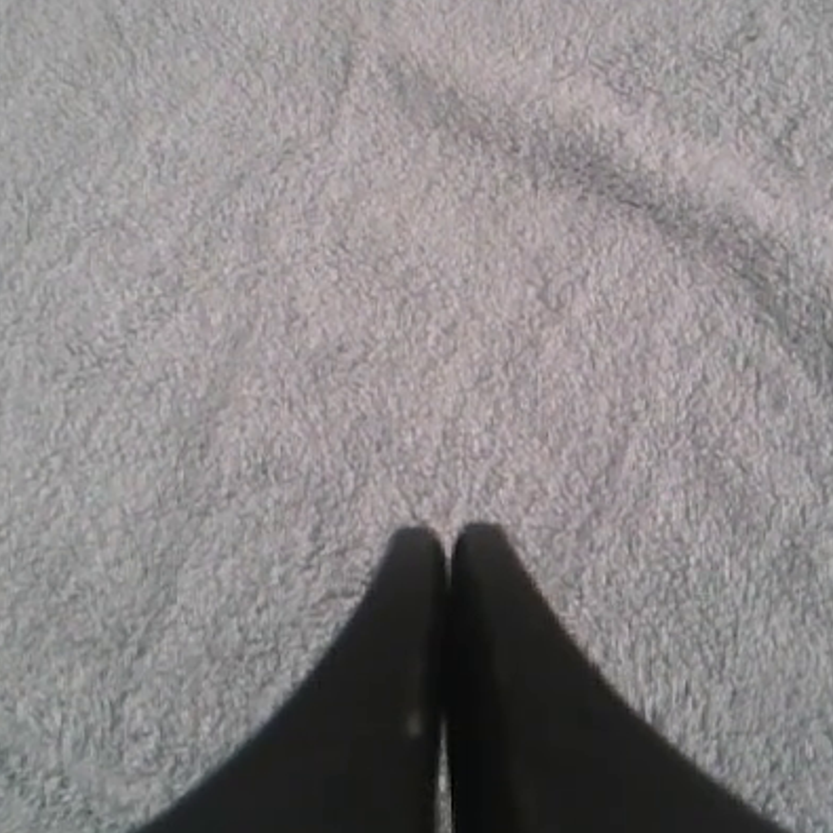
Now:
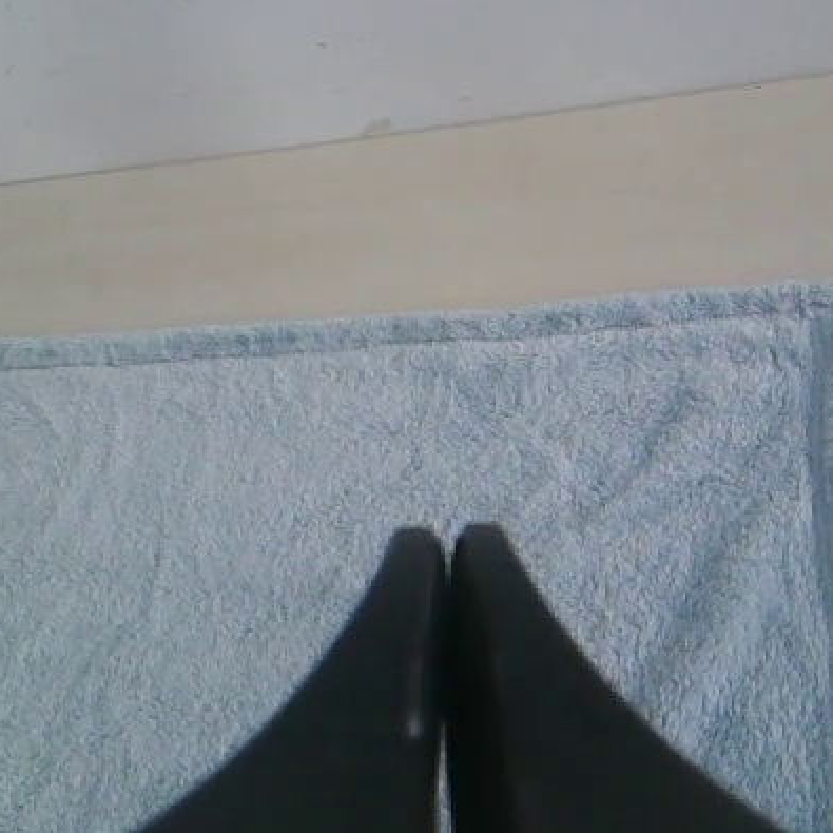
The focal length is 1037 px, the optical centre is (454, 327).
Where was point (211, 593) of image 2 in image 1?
[420, 130]
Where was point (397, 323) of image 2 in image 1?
out of view
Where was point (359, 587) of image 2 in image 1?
[643, 174]
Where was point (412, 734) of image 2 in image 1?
on the gripper
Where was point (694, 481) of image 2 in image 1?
out of view
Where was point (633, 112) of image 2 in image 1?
out of view
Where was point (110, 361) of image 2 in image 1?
out of view
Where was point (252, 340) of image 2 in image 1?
out of view
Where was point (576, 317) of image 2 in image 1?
out of view
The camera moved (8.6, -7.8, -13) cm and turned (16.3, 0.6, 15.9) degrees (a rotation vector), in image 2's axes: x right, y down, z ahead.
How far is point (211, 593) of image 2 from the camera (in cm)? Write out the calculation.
Match in image 1: (420, 130)
Lens distortion: small
Without the rotation = (420, 130) rotated by (-16.3, -0.6, -15.9) degrees = (398, 442)
Disparity in x = 398 − 211 = 187 px
Pixels from centre = 398 − 454 = -56 px
Depth = (focal length × move right − pixels from centre × move ahead) / disparity = (1037 × 8.6 − (-56) × (-13)) / 187 = (8918.2 − 728) / 187 = 8190.2 / 187 = 43.8 cm
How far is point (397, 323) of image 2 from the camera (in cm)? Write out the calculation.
Match in image 1: out of view, so can't triangulate
Depth ≈ 51.5 cm
